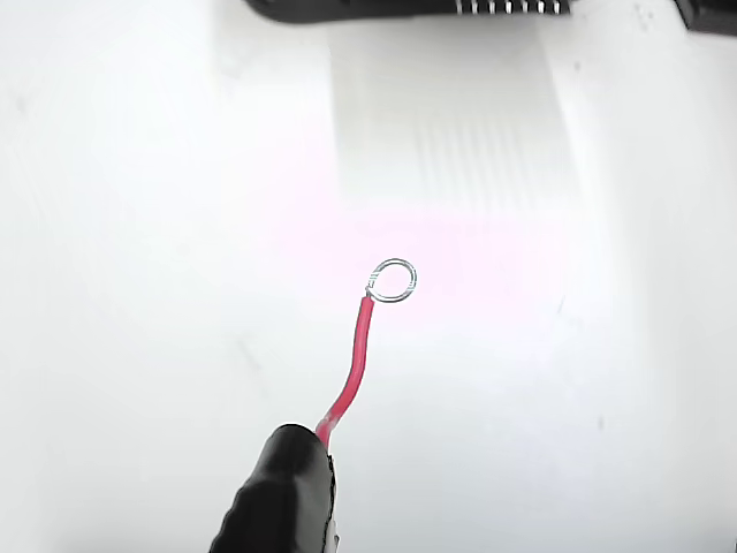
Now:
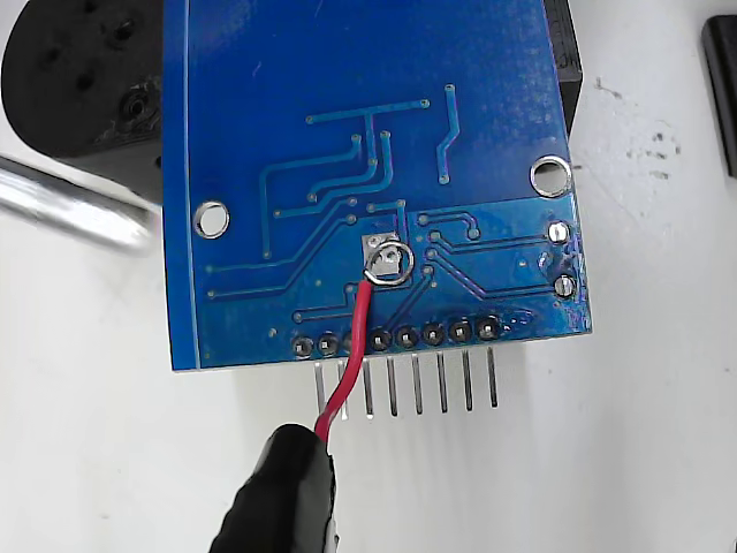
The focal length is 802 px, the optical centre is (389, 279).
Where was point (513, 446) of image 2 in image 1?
[555, 178]
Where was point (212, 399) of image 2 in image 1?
[309, 147]
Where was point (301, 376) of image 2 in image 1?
[386, 130]
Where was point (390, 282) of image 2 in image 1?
out of view
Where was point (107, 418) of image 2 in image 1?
[206, 167]
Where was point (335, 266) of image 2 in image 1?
out of view
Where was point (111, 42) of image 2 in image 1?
out of view
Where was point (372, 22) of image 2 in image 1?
out of view
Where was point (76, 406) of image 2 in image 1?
[177, 161]
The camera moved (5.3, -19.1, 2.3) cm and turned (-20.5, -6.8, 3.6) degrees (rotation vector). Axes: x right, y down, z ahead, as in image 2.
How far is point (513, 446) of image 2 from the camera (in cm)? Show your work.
Same point in image 1: (555, 178)
Lens distortion: small
Without the rotation = (555, 178) rotated by (20.5, 6.8, -3.6) degrees = (668, -168)
Parallax in y = -168 - 446 = -614 px
Pixels from centre = -168 - 279 = -447 px
Depth = (focal length * move down - pixels from centre * move ahead) / parallax = (802 * (-19.1) - (-447) * 2.3) / (-614) = (-15318.2 - (-1028.1)) / (-614) = -14290.1 / (-614) = 23.3 cm
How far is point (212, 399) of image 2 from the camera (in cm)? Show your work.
Same point in image 1: (309, 147)
Lens distortion: small
Without the rotation = (309, 147) rotated by (20.5, 6.8, -3.6) degrees = (382, -176)
Parallax in y = -176 - 399 = -575 px
Pixels from centre = -176 - 279 = -455 px
Depth = (focal length * move down - pixels from centre * move ahead) / parallax = (802 * (-19.1) - (-455) * 2.3) / (-575) = (-15318.2 - (-1046.5)) / (-575) = -14271.7 / (-575) = 24.8 cm
